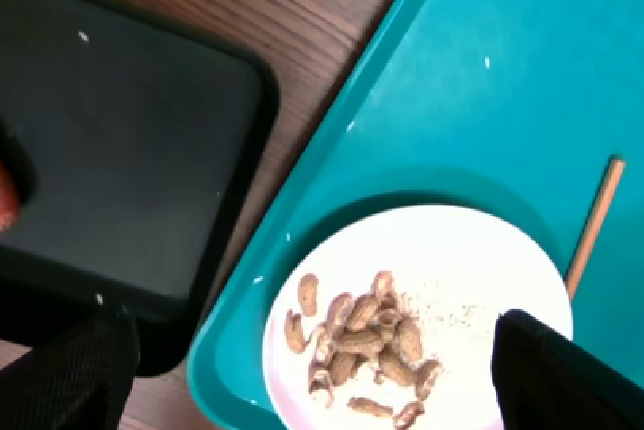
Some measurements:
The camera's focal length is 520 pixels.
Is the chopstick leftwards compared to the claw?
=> no
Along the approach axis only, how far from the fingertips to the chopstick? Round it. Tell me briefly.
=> Close to 20cm.
